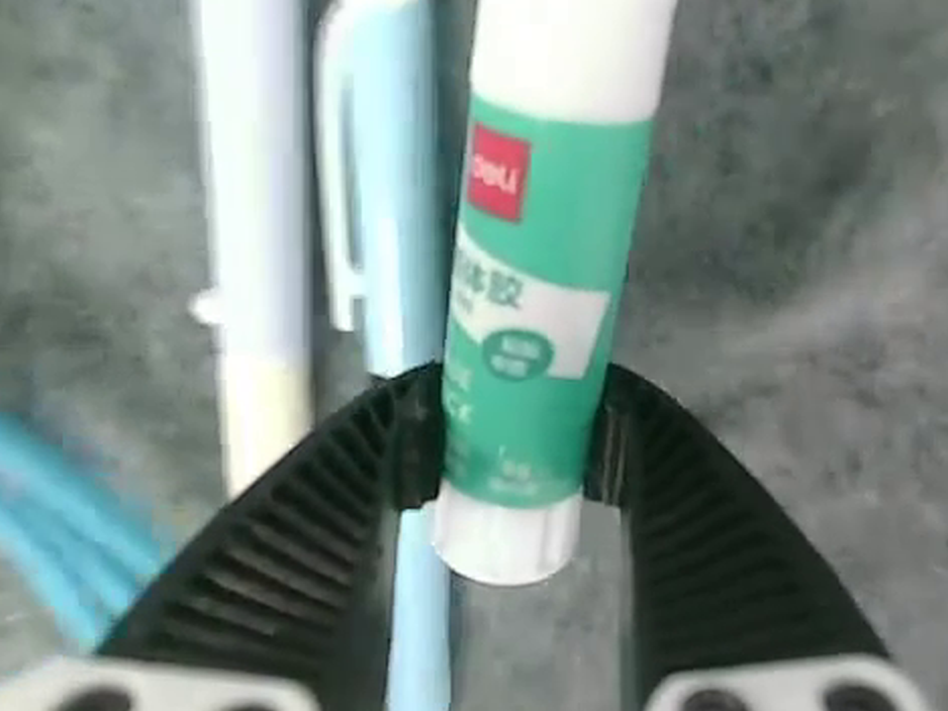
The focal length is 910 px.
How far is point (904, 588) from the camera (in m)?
0.156
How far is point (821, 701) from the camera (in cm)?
7.5
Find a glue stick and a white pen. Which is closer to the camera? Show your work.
Glue stick: at (548, 213), depth ≈ 10.1 cm
White pen: at (247, 110), depth ≈ 12.1 cm
Comparison: 10.1 < 12.1
Closer to the camera: glue stick
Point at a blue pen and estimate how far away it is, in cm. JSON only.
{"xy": [389, 190], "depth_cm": 12.7}
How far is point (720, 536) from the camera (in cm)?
9.8
